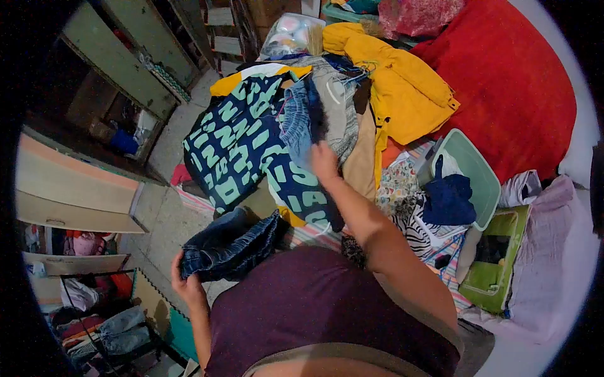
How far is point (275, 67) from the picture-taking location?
2.384 ft

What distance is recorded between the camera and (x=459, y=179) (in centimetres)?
78.5

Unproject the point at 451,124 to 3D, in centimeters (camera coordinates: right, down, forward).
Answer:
(60.7, -28.2, 64.2)

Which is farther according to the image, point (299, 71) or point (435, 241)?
point (435, 241)

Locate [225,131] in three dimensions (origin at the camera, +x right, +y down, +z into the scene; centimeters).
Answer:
(-37.0, -25.0, 75.3)

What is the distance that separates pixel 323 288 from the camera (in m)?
0.288

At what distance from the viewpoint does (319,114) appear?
0.632 m

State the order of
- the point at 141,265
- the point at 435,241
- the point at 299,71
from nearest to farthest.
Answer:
the point at 299,71 → the point at 435,241 → the point at 141,265

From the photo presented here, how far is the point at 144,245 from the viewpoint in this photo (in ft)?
4.197

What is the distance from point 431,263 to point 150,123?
2527 mm

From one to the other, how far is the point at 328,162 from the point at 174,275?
1.478ft

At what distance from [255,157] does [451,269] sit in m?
1.110

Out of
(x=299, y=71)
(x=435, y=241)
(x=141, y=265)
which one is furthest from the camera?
(x=141, y=265)

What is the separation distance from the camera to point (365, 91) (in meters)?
0.619

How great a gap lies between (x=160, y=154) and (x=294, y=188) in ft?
6.163

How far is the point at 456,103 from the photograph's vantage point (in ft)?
1.942

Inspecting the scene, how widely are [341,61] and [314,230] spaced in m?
0.720

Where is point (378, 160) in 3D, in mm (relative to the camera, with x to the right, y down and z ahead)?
(267, -114, 726)

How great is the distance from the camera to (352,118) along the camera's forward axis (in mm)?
606

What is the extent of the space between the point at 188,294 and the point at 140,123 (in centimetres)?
188.6

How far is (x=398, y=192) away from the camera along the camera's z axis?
776mm

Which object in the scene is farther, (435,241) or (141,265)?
(141,265)
